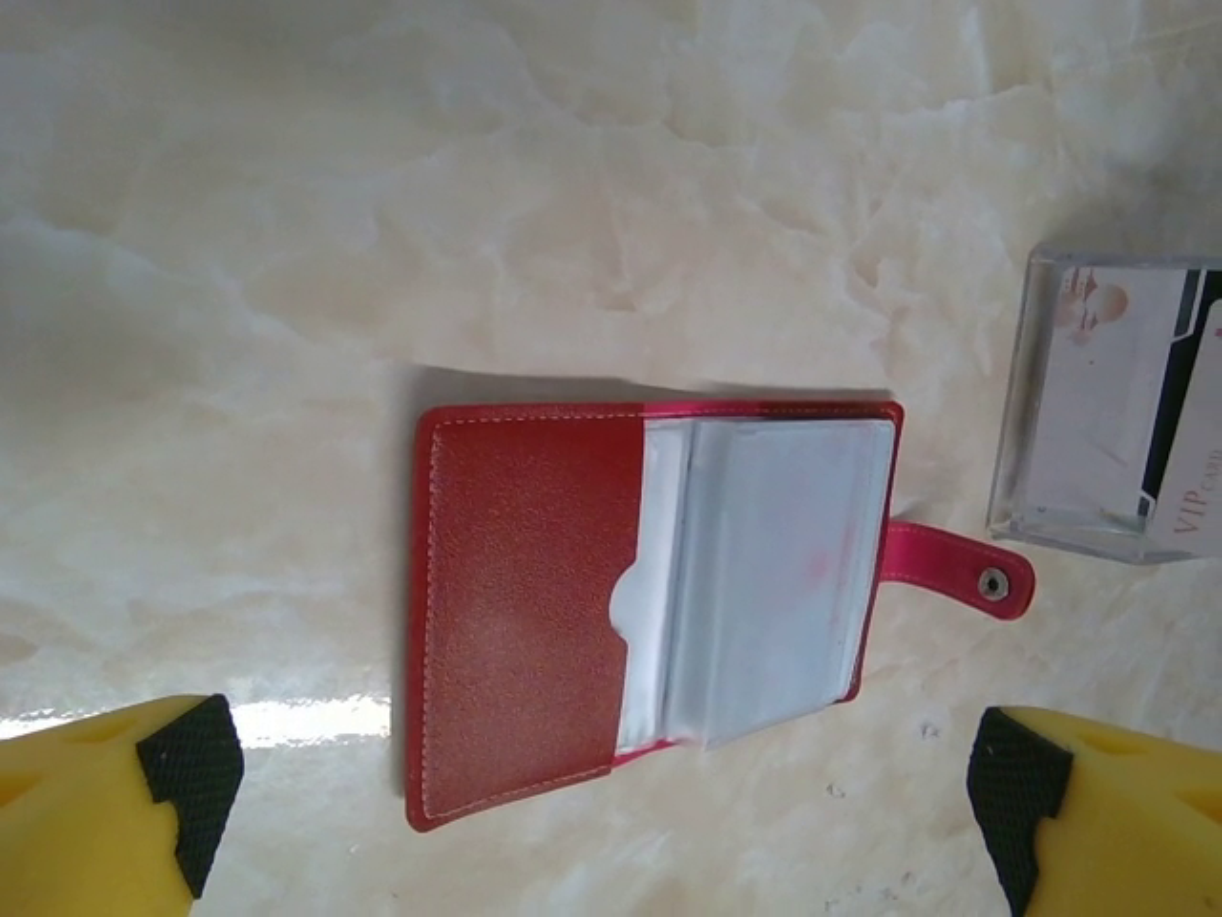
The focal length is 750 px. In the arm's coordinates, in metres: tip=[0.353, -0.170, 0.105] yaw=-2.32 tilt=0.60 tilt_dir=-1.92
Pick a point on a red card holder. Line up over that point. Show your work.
Red card holder: at (524, 488)
Where the gripper would land: (391, 538)
Offset right in the picture ≈ 0.029 m
Offset up in the picture ≈ 0.010 m
Picture right, in the arm's axes = (cos(yaw), sin(yaw)) = (cos(-2.32), sin(-2.32)) = (-0.681, -0.732)
Picture up, in the arm's axes = (-sin(yaw), cos(yaw)) = (0.732, -0.681)
Move = offset right · picture right + offset up · picture up = 0.029 · (-0.681, -0.732) + 0.010 · (0.732, -0.681) = (-0.012, -0.028) m
Goal = tip + move = (0.353, -0.170) + (-0.012, -0.028) = (0.341, -0.198) m
Distance to move = √((-0.012)² + (-0.028)²) = 0.030 m
Already lined up (within 0.02 m)? 0.030 ≥ 0.02, so no
